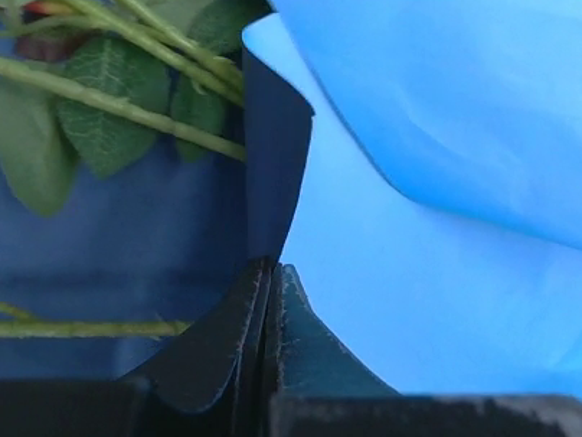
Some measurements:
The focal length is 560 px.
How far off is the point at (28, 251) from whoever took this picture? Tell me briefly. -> 181 mm.
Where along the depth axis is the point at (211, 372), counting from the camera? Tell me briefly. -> Maybe 79 mm.
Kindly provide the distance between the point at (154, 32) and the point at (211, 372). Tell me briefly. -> Roughly 116 mm in a straight line.
